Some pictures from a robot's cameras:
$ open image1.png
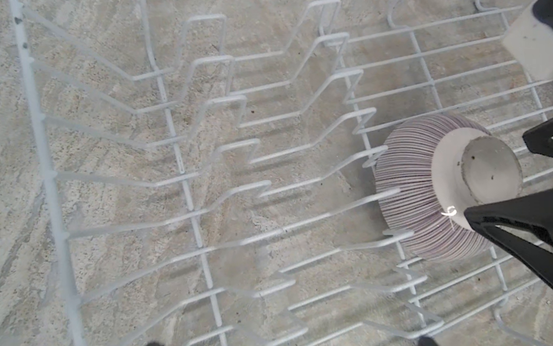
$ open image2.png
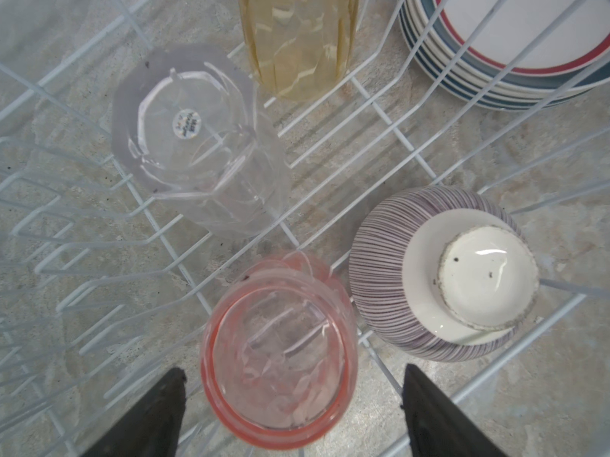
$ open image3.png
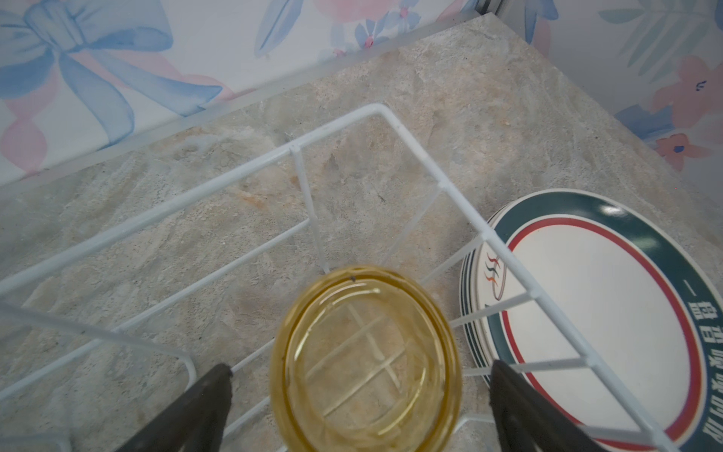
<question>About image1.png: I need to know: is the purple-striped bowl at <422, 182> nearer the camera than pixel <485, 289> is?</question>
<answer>yes</answer>
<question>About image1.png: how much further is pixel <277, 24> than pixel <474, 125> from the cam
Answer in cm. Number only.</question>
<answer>5.3</answer>
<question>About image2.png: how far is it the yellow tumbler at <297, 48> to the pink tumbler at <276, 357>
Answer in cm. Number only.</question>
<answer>16.2</answer>
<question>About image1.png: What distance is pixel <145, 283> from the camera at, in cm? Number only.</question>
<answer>27.1</answer>
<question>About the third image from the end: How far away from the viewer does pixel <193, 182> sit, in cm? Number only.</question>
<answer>28.9</answer>
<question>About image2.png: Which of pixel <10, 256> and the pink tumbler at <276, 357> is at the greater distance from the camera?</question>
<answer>pixel <10, 256></answer>
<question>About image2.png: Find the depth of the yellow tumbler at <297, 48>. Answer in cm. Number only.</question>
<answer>15.9</answer>
